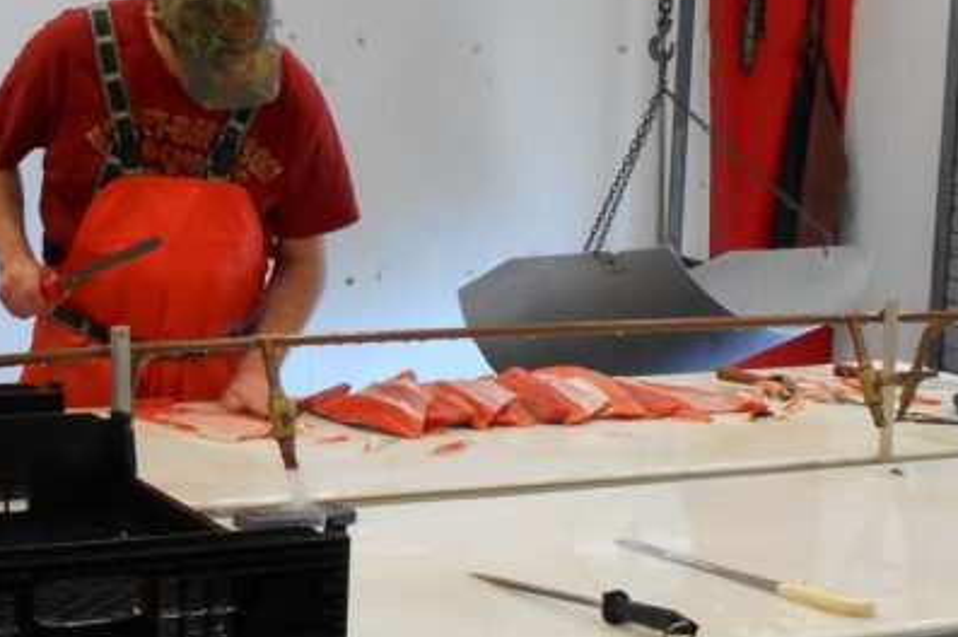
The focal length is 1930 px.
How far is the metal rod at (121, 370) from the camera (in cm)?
252.5
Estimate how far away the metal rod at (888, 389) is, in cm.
290.0
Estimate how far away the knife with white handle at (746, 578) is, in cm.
205.6
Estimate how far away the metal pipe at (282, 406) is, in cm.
261.9
